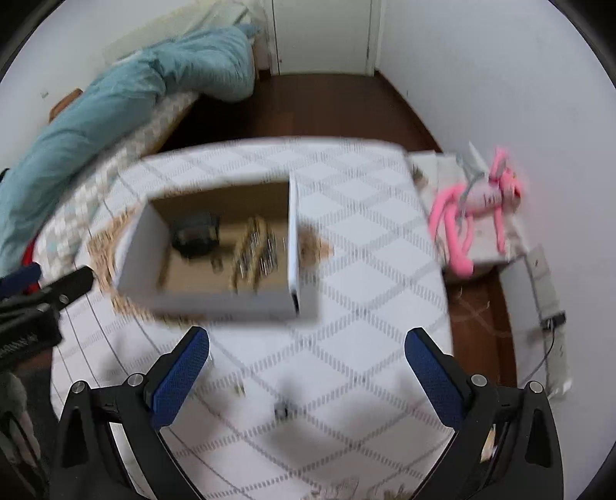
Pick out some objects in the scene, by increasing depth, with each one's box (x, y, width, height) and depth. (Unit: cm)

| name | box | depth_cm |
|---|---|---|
| white cardboard box | [114, 178, 185, 139] | 24.0 |
| gold bracelet | [229, 218, 27, 74] | 26.4 |
| gold bracelet | [248, 216, 20, 74] | 27.1 |
| beige woven placemat | [87, 206, 246, 117] | 28.7 |
| pink plush toy | [428, 148, 94, 130] | 49.6 |

